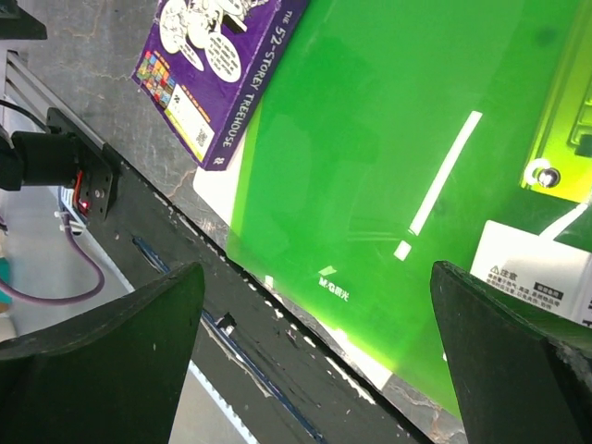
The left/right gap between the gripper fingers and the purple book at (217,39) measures 7 cm left.
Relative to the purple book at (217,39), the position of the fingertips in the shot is lower.
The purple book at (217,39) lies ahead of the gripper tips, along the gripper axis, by 20 cm.
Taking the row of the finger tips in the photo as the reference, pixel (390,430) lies below it.
